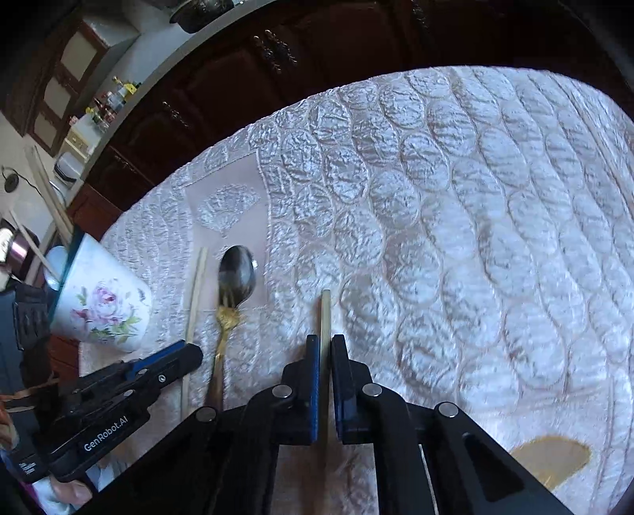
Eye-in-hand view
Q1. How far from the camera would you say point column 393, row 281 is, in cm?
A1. around 12.7 centimeters

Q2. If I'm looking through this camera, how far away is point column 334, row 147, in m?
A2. around 0.157 meters

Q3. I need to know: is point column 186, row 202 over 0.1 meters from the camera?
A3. yes

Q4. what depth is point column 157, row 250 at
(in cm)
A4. around 24.9 centimeters

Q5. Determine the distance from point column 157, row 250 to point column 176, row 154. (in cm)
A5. around 81.1 centimeters

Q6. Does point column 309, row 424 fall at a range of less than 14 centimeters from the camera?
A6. yes

